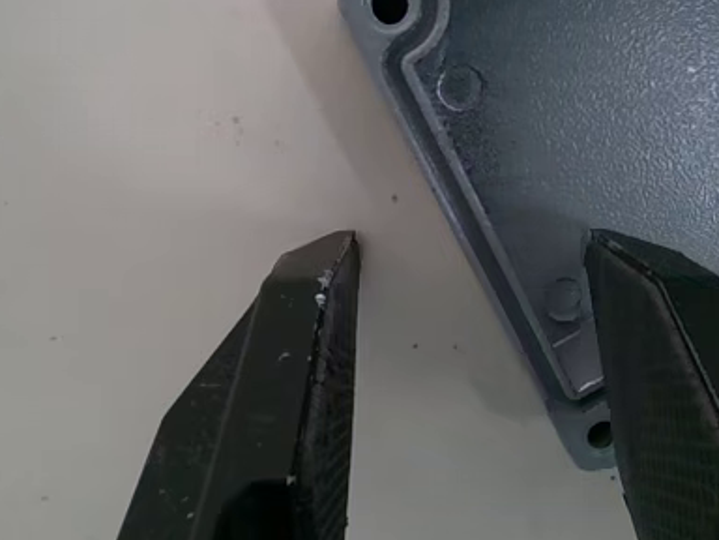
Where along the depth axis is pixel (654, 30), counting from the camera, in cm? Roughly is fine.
Somewhere near 9cm.
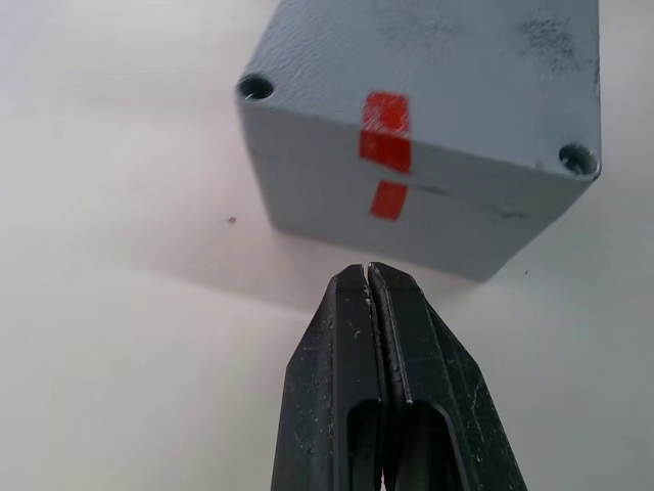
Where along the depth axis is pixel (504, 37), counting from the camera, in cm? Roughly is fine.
Somewhere near 9cm.
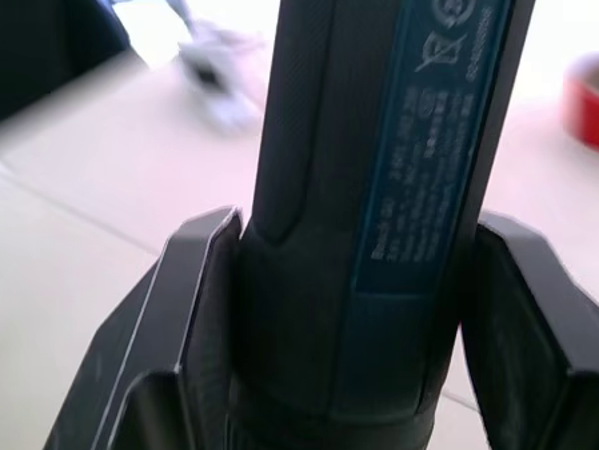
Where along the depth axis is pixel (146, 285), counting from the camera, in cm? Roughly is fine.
Somewhere near 7cm.
